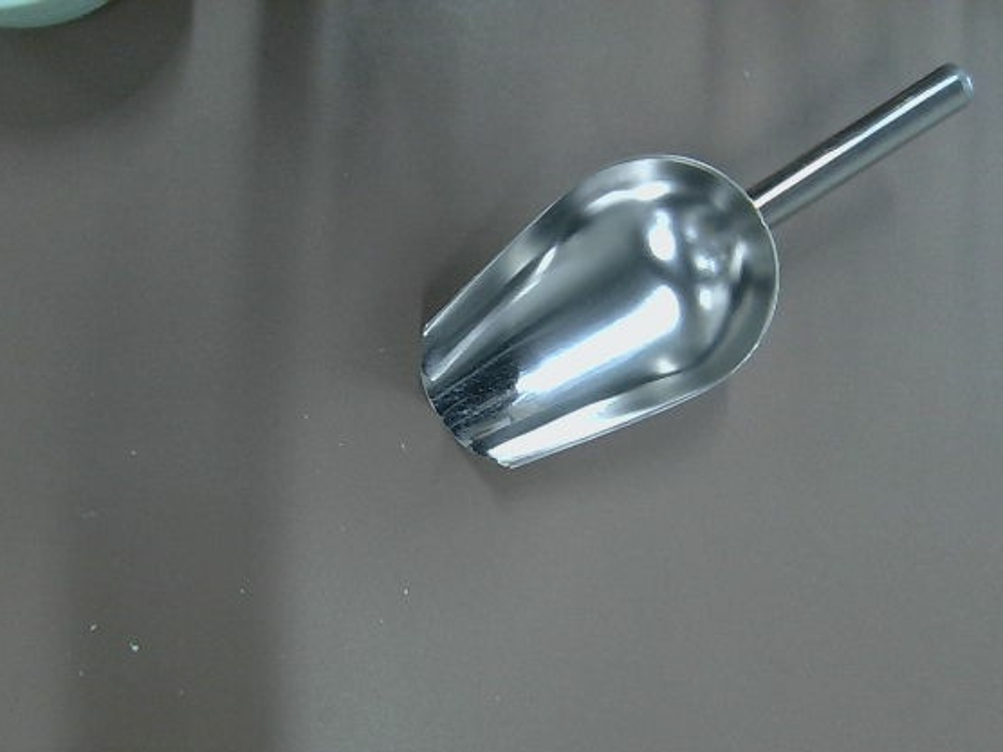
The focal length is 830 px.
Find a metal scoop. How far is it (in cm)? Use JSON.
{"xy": [635, 293], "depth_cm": 33.7}
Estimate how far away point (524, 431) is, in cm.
34.3
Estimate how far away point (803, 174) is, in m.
0.325
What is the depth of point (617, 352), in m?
0.339
